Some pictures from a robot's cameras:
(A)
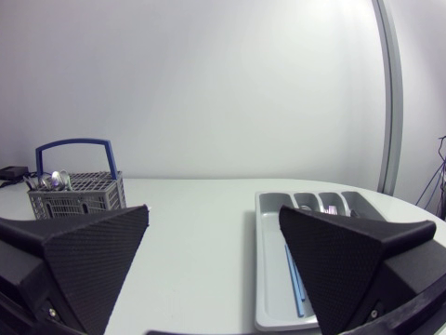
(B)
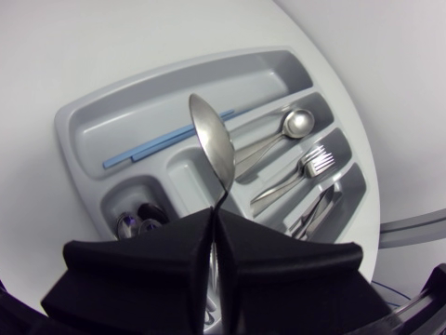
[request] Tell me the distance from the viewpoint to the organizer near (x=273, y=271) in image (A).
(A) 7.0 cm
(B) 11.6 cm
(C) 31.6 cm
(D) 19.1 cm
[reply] (C) 31.6 cm
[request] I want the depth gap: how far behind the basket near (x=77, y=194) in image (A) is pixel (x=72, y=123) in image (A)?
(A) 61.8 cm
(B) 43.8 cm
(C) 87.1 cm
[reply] (B) 43.8 cm
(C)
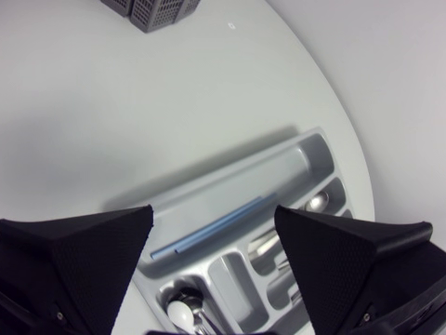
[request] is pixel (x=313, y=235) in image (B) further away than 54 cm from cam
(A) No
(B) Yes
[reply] (A) No
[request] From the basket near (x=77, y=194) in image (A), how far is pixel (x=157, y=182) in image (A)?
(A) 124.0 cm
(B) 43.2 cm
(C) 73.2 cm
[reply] (B) 43.2 cm
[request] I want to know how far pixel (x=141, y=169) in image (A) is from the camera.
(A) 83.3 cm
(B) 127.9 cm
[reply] (A) 83.3 cm
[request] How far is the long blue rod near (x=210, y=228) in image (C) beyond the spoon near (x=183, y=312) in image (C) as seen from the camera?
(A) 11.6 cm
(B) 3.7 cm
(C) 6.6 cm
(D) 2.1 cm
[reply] (C) 6.6 cm
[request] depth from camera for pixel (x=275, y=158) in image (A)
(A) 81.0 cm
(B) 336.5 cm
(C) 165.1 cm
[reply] (A) 81.0 cm
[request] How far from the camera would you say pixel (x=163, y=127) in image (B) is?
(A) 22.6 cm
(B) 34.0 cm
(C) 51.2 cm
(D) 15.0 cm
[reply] (A) 22.6 cm
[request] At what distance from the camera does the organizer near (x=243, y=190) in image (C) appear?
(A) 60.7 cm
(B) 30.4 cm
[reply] (B) 30.4 cm
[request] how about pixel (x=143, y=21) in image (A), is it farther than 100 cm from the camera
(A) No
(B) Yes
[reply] (A) No
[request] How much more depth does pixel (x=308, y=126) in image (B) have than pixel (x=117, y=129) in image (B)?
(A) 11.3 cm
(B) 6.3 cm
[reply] (A) 11.3 cm
